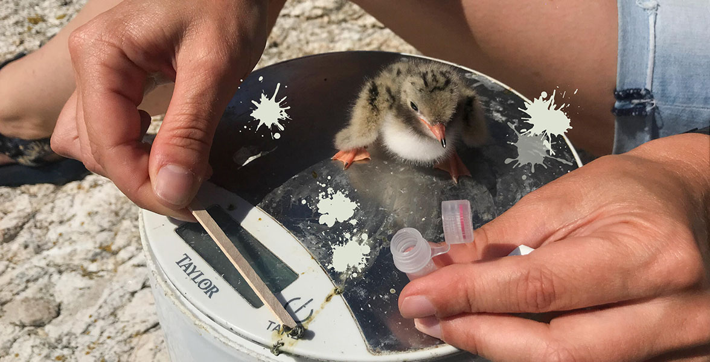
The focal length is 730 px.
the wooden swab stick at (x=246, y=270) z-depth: 231 mm
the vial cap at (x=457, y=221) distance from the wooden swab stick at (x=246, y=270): 68 mm
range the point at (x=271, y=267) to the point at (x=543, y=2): 156 mm
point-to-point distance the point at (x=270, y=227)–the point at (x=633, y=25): 160 mm
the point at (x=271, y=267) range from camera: 241 mm
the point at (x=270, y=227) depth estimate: 253 mm
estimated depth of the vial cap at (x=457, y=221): 223 mm
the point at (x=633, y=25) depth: 281 mm
